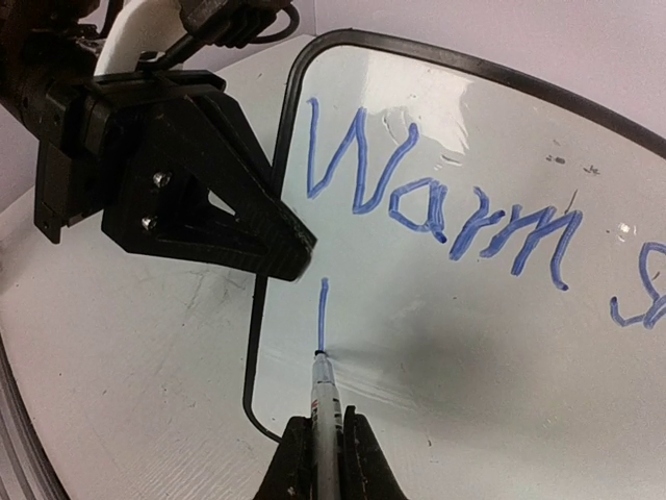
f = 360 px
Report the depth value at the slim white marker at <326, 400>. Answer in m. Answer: 0.103
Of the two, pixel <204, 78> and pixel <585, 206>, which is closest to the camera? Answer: pixel <585, 206>
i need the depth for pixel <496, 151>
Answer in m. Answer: 0.096
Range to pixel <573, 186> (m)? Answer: 0.088
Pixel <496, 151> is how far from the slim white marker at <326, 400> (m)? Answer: 0.091
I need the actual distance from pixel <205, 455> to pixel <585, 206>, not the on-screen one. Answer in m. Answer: 0.251
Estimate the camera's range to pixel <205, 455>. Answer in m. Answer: 0.209
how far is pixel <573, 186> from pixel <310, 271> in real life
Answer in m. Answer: 0.099
